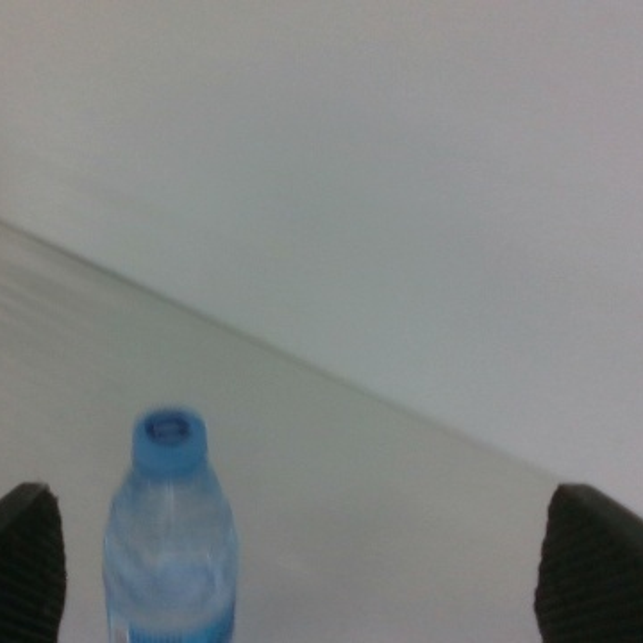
The axial distance from the jaws to the bottle is 8 inches.
The sideways correction needed to align the end effector with the bottle is 2 inches to the left.
